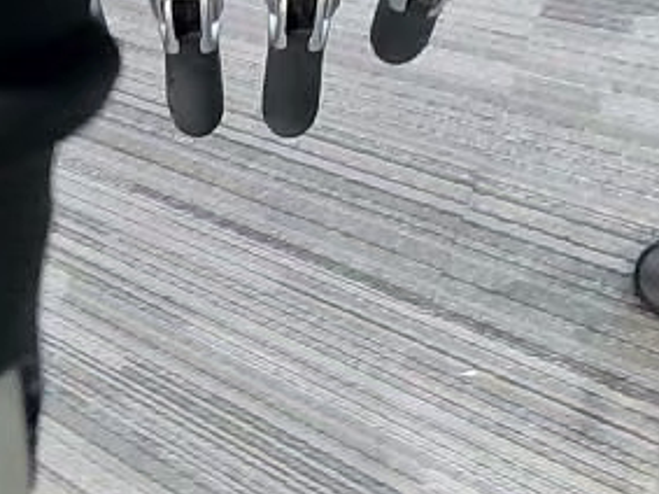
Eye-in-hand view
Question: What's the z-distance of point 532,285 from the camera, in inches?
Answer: 21.6 in.

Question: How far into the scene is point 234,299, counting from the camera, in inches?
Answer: 24.8 in.

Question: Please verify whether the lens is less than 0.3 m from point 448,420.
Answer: Nope.

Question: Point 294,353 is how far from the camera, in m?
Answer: 0.608 m.

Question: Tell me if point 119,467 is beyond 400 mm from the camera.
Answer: Yep.

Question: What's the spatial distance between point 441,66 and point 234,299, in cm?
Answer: 26.9 cm.

